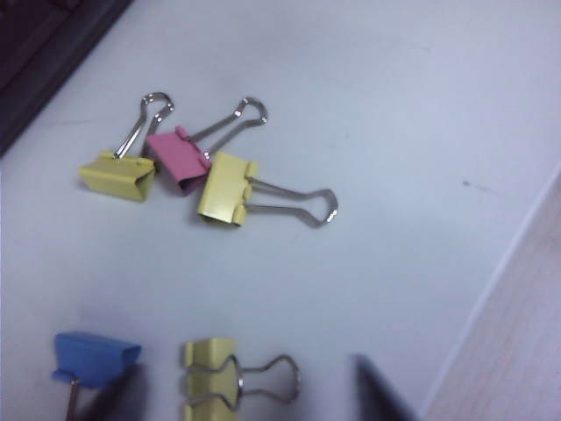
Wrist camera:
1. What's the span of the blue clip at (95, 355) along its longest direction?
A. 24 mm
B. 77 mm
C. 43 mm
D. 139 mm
A.
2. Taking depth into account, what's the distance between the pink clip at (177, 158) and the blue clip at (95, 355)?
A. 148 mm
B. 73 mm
B.
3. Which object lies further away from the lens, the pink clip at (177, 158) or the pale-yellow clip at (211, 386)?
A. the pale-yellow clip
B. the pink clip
B.
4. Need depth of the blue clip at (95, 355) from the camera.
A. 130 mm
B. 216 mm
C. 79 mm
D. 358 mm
A.
